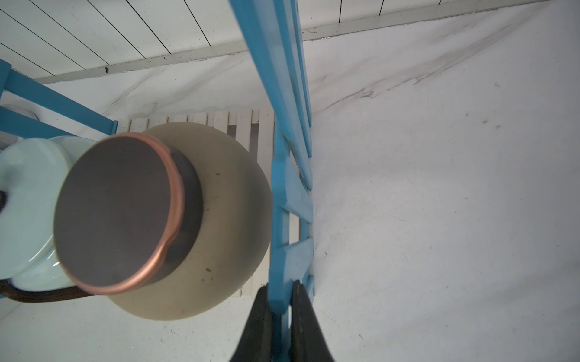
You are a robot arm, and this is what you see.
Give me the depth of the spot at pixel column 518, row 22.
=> 243 millimetres
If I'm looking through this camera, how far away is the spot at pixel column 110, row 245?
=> 95 millimetres
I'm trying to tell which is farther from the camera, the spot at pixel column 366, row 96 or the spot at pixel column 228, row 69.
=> The spot at pixel column 228, row 69
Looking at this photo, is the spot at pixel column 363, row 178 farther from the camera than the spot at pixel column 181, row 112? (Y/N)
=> N
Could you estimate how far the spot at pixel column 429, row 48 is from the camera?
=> 256 millimetres
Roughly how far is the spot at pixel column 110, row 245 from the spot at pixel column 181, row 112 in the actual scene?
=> 249 millimetres
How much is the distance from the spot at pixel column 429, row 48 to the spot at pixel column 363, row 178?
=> 180 millimetres
